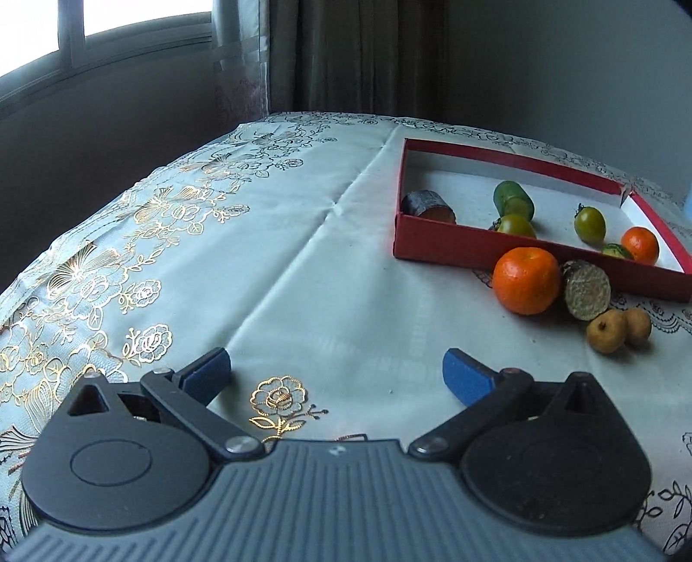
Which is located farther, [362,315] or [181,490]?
[362,315]

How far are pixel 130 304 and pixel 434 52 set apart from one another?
4.401 feet

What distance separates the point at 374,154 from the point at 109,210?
33.9 cm

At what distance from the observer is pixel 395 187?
1.027 ft

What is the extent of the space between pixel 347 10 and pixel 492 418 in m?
0.93

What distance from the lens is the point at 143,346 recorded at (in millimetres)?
157

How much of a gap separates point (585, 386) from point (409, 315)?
11.3 centimetres

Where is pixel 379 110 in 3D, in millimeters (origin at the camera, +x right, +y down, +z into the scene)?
(130, -509, 908)

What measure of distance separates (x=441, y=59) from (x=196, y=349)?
4.490ft

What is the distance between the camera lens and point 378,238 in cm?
24.1

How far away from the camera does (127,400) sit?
0.265ft

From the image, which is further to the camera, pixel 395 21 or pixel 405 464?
pixel 395 21

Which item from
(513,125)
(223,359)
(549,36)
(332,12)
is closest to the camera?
(223,359)

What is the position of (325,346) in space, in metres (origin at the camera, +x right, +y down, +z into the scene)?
(-0.006, 0.037, 0.163)

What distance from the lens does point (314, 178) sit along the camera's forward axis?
0.33 meters

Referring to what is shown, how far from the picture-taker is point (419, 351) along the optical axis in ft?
0.52

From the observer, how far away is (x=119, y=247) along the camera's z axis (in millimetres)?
240

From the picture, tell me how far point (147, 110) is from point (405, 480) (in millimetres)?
847

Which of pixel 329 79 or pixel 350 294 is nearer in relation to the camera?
pixel 350 294

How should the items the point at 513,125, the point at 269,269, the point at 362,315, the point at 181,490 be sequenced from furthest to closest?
the point at 513,125 > the point at 269,269 > the point at 362,315 > the point at 181,490

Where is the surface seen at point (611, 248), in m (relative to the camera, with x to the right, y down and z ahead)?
(0.220, -0.021, 0.189)

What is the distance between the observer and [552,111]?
0.88 m

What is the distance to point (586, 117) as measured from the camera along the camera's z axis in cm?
79.5
